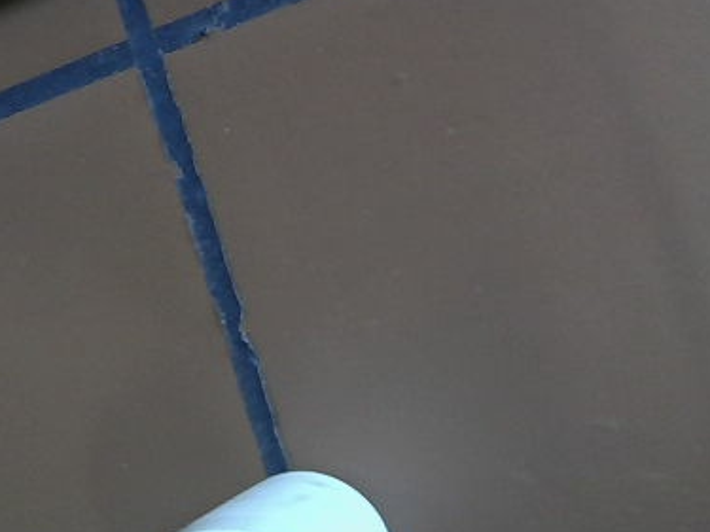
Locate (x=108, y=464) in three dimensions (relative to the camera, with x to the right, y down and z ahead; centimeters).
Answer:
(-8.8, 7.1, 31.2)

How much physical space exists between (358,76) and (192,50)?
0.06m

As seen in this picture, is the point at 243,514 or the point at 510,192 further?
the point at 510,192

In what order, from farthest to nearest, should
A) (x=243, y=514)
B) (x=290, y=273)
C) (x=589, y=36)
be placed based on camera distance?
1. (x=290, y=273)
2. (x=589, y=36)
3. (x=243, y=514)

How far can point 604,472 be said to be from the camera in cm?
28.0

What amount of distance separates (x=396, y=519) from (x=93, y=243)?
0.14 metres

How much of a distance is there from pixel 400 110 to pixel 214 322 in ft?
0.31

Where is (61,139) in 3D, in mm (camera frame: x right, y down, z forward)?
(-105, -45, 305)

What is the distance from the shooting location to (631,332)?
0.28 meters

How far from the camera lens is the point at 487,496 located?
0.944 feet

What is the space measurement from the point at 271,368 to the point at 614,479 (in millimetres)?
114

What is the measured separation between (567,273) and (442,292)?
0.04 m

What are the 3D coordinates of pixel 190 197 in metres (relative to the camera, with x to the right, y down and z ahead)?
(-0.057, -0.023, 0.298)

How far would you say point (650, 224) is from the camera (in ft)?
0.89

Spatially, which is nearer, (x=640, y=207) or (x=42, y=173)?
(x=640, y=207)

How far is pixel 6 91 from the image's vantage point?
1.008ft

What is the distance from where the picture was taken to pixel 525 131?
0.905 ft

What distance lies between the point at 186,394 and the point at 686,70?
7.56 inches

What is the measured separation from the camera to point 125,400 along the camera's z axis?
308 millimetres

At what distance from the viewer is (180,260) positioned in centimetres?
30.0

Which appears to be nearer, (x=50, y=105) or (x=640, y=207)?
(x=640, y=207)

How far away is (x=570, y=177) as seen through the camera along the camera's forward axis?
27.5cm

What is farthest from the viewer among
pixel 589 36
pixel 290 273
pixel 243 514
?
pixel 290 273
